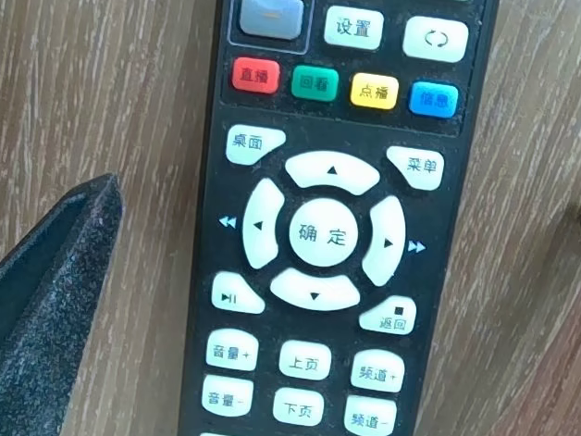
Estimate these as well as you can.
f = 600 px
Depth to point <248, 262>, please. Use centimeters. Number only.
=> 11.7
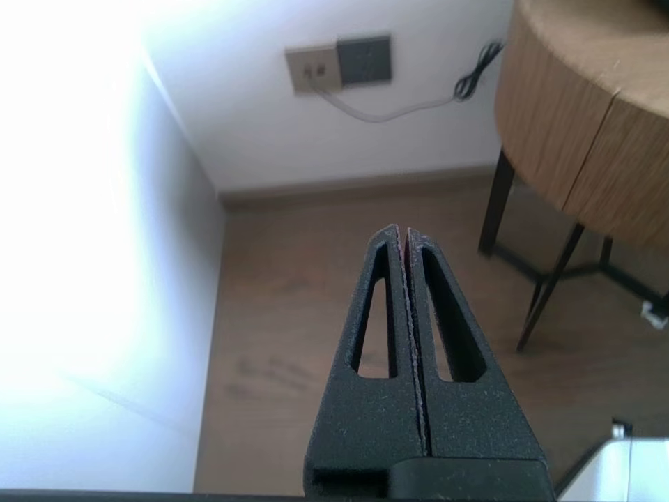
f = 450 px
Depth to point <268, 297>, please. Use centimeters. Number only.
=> 94.8
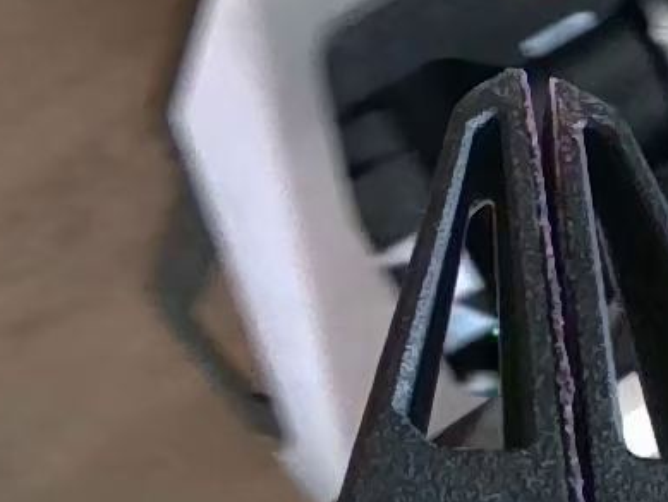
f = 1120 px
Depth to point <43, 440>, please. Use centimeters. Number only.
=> 107.2
